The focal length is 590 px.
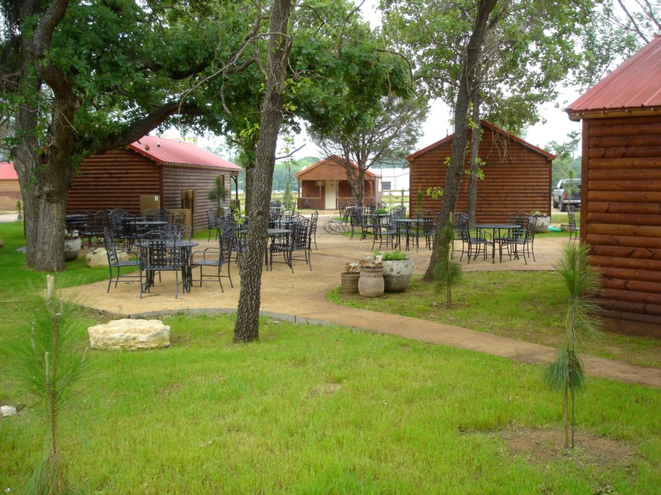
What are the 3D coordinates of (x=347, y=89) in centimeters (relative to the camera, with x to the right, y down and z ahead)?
(39, -358, 1341)

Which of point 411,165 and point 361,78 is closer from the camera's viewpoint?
point 361,78

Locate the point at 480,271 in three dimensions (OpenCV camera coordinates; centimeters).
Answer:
(304, 49, 1198)

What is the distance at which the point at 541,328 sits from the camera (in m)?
7.50

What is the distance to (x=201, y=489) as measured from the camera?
10.4 feet

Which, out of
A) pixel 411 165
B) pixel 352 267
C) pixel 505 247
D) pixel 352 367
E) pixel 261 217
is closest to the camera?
pixel 352 367

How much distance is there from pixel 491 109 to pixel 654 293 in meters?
17.2

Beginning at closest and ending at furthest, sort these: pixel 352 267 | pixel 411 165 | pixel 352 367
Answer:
pixel 352 367 < pixel 352 267 < pixel 411 165

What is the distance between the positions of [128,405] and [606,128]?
6.20 metres

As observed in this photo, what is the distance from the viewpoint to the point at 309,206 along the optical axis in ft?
144

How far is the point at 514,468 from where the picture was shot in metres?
3.42

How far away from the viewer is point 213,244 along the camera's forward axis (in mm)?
17406

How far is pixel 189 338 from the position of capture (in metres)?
6.79

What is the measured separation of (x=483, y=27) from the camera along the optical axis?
1007cm

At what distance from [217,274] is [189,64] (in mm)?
4543

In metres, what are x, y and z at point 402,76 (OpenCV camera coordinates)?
(1.49, -3.56, 12.27)

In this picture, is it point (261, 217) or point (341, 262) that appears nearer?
point (261, 217)

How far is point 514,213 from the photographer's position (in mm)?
19234

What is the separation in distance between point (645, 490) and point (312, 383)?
251 cm

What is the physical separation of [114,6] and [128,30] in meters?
0.77

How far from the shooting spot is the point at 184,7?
1465 cm

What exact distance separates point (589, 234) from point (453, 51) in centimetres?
1336
